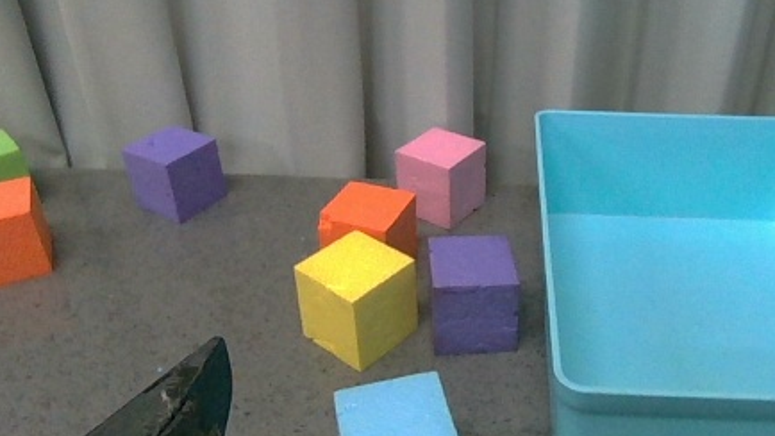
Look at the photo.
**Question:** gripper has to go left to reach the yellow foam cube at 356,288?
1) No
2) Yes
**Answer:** 2) Yes

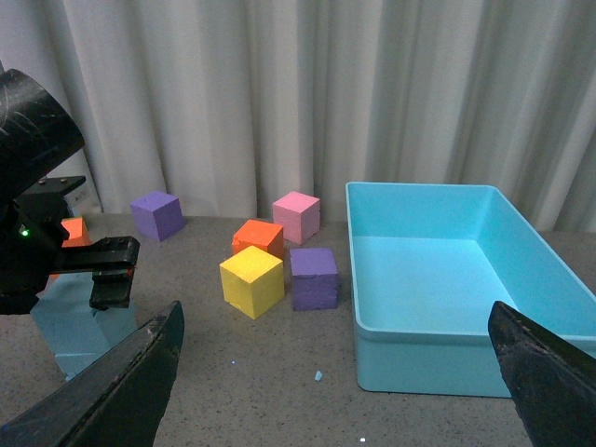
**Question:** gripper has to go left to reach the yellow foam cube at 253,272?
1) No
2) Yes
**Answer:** 2) Yes

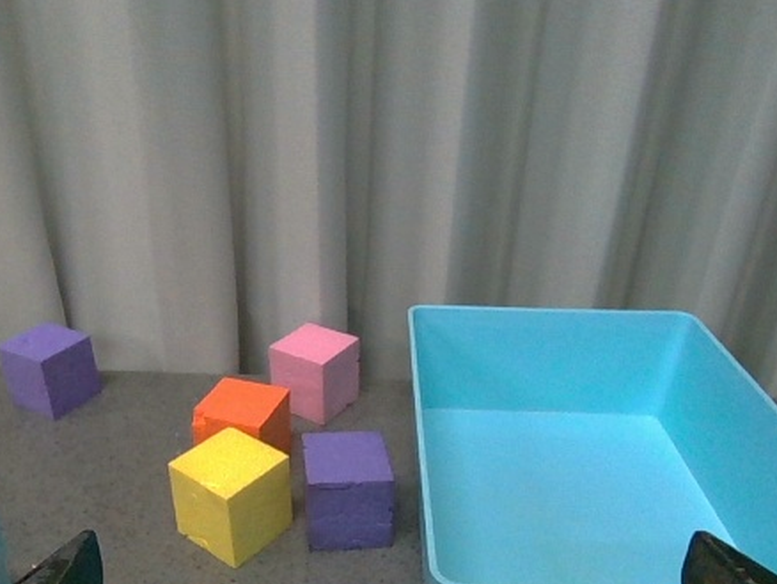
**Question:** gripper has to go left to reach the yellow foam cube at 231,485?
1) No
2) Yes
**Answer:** 2) Yes

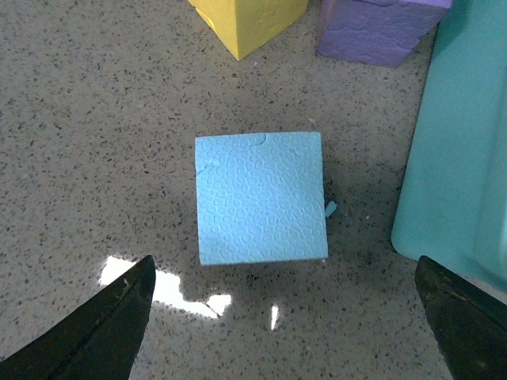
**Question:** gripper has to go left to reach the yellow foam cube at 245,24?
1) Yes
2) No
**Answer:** 1) Yes

